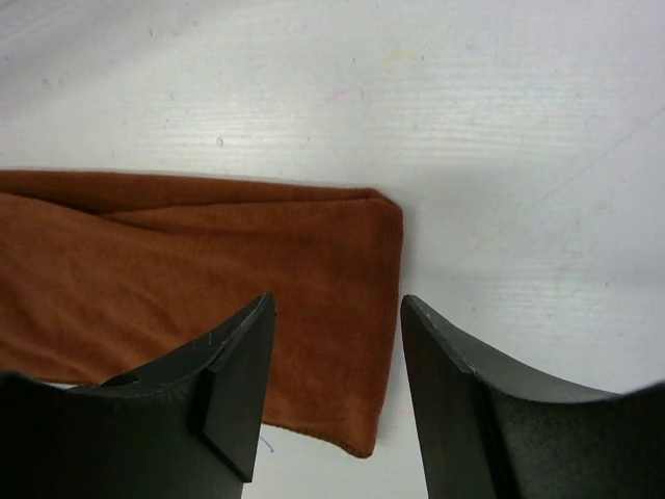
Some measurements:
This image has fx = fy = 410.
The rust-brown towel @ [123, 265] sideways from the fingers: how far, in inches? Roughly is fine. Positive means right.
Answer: -5
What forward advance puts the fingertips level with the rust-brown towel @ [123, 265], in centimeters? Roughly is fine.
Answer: 8
